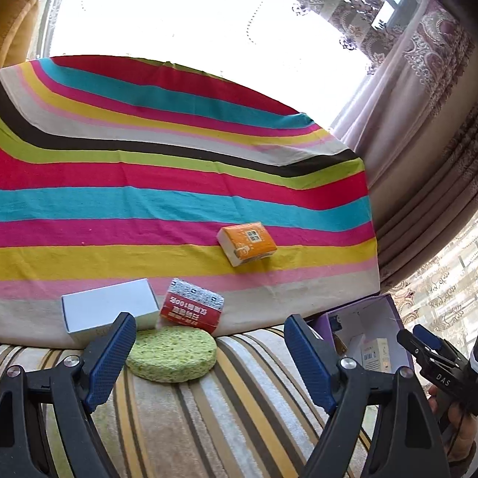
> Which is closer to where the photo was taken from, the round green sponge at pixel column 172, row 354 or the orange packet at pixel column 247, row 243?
the round green sponge
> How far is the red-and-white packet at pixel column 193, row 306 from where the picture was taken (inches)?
about 8.4 inches
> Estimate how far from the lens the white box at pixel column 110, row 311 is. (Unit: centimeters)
about 17.3 centimeters
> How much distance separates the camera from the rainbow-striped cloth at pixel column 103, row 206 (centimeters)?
about 28.0 centimeters
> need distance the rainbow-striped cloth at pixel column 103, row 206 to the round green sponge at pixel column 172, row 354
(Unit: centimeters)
about 21.9 centimeters
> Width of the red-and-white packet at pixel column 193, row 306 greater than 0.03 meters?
yes
